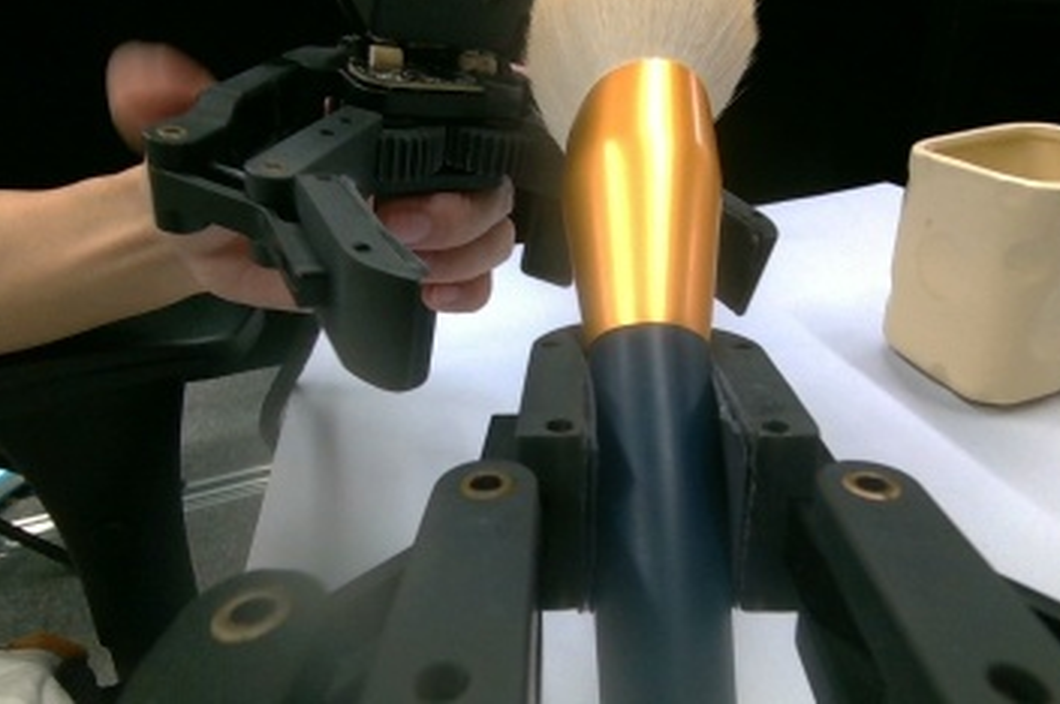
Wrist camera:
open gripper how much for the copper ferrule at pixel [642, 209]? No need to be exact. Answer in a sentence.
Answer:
I'd put it at 0.02 metres.
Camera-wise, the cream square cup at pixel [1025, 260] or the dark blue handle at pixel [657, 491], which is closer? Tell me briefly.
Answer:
Closer: the dark blue handle
